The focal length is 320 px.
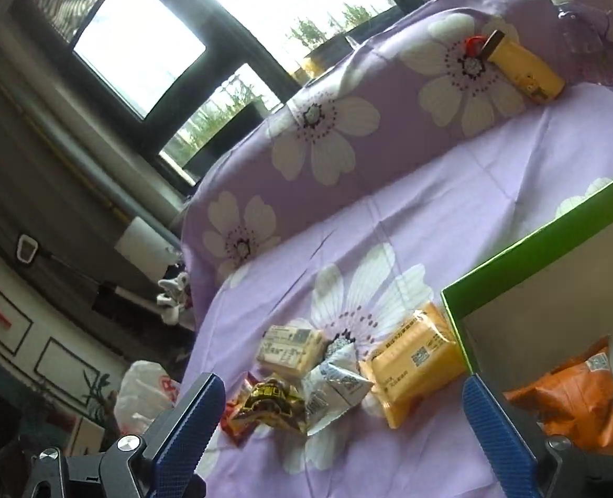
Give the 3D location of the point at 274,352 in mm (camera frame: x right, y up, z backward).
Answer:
(-40, -125, -380)

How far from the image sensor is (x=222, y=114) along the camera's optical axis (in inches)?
49.89

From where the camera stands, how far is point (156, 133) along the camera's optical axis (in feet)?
4.132

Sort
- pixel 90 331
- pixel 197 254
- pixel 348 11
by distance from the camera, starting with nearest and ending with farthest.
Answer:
pixel 197 254
pixel 348 11
pixel 90 331

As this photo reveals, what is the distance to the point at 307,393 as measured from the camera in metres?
0.261

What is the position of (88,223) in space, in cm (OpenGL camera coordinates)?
(-99.0, 14.5, -122.4)

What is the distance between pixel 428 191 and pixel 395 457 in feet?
1.072

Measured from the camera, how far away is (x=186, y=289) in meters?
0.744

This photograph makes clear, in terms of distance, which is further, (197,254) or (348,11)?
(348,11)

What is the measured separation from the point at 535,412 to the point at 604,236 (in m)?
0.146

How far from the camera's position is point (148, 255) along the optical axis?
3.719 ft

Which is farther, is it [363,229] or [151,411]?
[151,411]

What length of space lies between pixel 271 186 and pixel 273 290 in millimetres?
226

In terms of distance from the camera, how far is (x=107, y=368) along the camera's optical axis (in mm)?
1915

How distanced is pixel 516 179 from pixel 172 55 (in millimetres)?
1326

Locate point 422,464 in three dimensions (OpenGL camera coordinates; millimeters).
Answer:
(80, -154, -183)

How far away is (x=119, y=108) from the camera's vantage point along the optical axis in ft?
3.857

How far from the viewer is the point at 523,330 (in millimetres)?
198

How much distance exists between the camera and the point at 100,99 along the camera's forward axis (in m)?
1.141

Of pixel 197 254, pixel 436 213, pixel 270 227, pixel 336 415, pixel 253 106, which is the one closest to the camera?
pixel 336 415

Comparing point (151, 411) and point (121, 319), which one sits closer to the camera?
point (151, 411)

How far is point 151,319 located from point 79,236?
0.542 metres

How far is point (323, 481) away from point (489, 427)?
0.706 ft
